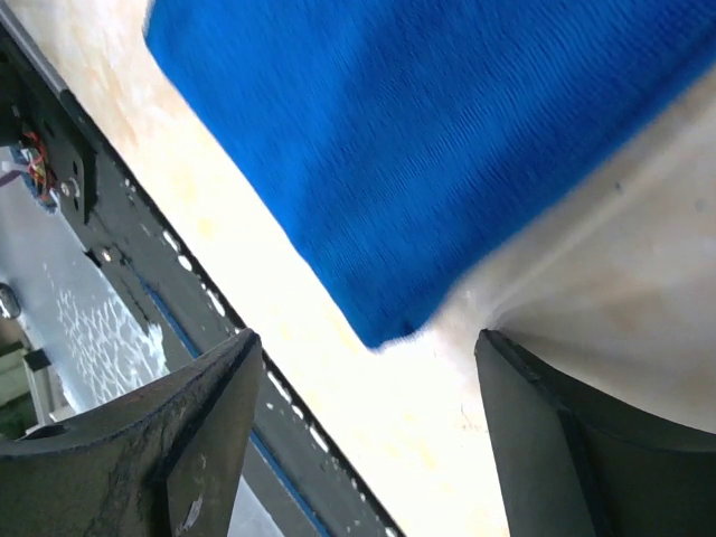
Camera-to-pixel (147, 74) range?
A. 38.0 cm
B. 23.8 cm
B

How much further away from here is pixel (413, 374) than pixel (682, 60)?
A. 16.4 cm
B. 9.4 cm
B

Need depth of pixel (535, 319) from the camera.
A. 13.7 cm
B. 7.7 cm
A

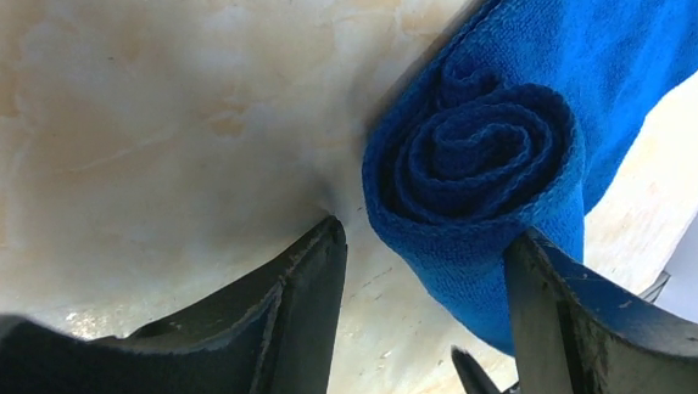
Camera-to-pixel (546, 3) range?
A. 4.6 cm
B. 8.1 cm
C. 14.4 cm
C

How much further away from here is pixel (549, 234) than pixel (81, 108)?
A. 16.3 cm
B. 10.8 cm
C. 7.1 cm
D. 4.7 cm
D

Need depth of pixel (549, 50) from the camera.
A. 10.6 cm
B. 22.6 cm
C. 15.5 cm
C

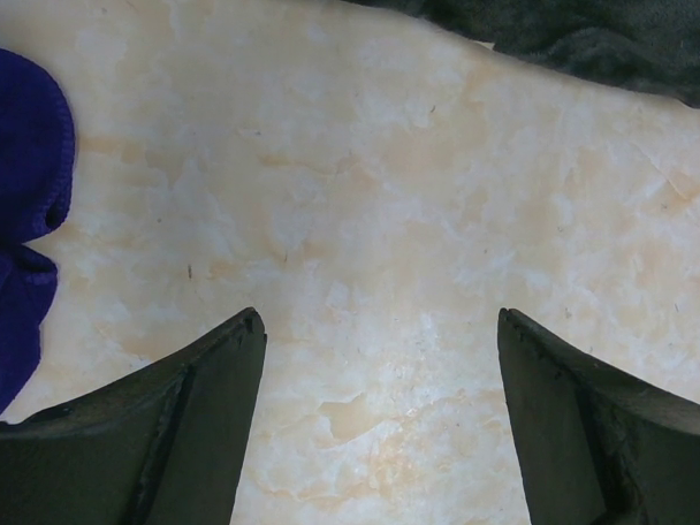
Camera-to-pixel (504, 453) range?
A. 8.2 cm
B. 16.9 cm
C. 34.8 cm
C

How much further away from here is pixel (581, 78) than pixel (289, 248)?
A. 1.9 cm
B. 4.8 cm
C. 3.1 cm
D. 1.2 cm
B

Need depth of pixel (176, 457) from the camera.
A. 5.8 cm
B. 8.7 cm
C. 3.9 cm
B

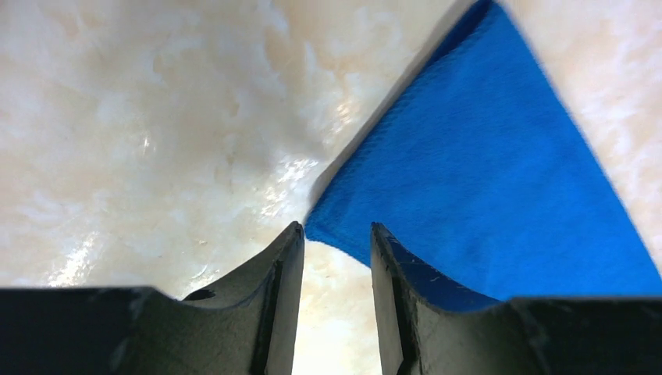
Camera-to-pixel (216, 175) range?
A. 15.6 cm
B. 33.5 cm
A

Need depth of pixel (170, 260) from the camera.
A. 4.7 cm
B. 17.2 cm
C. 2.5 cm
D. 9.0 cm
B

